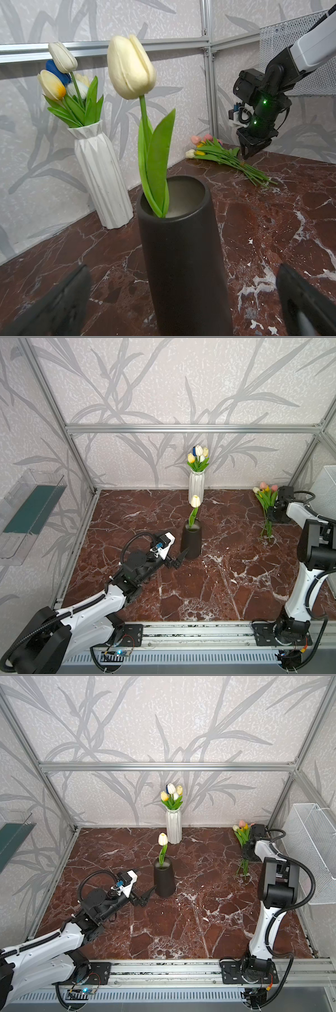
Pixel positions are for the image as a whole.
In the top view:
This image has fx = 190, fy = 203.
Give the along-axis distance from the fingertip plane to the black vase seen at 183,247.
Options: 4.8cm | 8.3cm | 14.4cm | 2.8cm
4.8cm
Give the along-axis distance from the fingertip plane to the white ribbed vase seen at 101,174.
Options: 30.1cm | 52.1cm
30.1cm
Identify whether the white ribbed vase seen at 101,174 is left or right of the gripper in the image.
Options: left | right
left
